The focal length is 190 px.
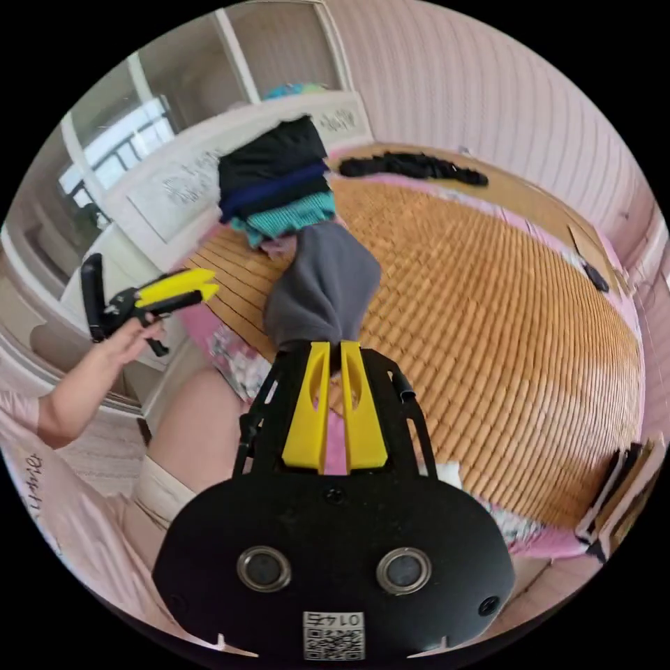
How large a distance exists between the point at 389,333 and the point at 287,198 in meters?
0.419

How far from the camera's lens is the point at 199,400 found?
326 millimetres

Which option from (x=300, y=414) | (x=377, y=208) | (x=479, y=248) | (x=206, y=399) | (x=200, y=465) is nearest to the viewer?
(x=300, y=414)

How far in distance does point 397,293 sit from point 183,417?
50.1 cm

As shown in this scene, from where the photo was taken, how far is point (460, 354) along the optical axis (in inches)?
12.34

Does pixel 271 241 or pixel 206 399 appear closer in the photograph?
pixel 206 399

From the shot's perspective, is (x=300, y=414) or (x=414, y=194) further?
(x=414, y=194)

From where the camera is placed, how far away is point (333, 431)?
29.6cm

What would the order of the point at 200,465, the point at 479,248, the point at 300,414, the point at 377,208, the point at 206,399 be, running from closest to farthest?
the point at 300,414 < the point at 200,465 < the point at 206,399 < the point at 479,248 < the point at 377,208

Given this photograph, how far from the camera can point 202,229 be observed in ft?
2.493

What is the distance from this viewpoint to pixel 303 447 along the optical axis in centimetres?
6.1

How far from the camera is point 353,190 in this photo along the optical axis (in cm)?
68.9

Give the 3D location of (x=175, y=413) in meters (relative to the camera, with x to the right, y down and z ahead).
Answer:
(-0.315, 0.143, 0.293)

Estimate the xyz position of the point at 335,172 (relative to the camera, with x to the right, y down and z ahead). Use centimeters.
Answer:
(0.0, -94.0, 85.5)

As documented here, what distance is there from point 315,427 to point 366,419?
0.020 metres

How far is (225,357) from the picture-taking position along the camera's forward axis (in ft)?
1.346

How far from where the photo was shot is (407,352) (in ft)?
1.096

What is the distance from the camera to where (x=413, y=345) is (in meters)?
0.339

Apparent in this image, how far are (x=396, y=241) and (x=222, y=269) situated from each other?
55.4cm

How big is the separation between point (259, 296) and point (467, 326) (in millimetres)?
481

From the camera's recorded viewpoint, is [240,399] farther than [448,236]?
No

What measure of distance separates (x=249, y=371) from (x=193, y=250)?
0.789m

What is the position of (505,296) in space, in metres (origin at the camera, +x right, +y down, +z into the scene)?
(0.400, -0.105, 0.348)
